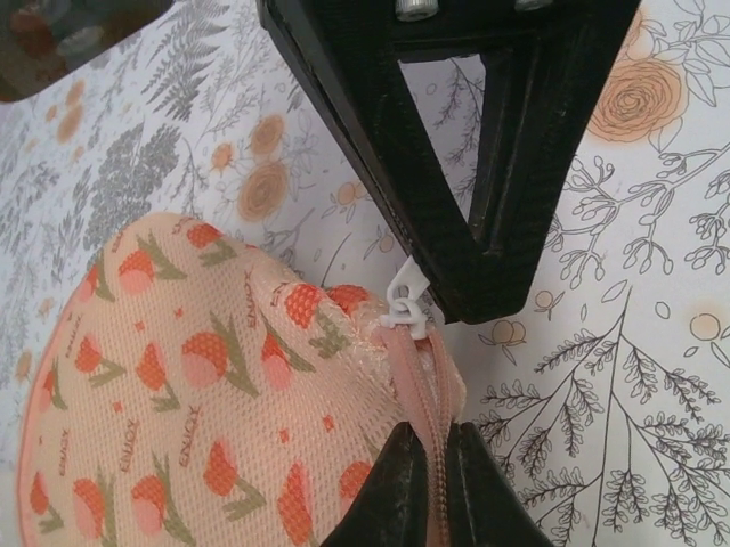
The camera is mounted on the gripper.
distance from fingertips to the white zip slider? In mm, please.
29 millimetres.
